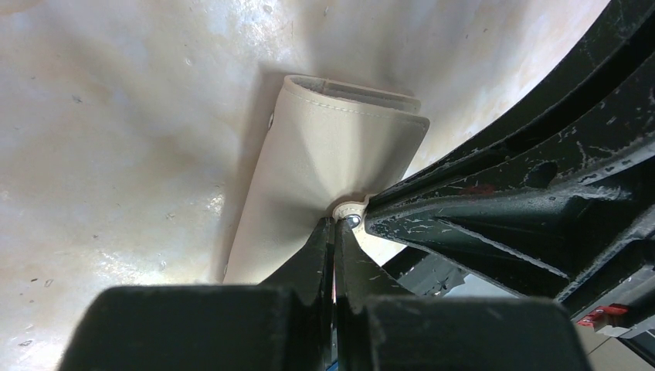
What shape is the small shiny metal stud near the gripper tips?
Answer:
Round
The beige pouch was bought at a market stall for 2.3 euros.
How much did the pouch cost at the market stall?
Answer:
The pouch cost 2.3 euros.
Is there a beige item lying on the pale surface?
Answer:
Yes, there is.
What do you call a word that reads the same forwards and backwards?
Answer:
A palindrome
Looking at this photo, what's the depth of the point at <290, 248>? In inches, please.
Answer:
~5.8 inches
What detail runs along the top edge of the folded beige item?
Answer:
A line of stitching runs along its top edge.
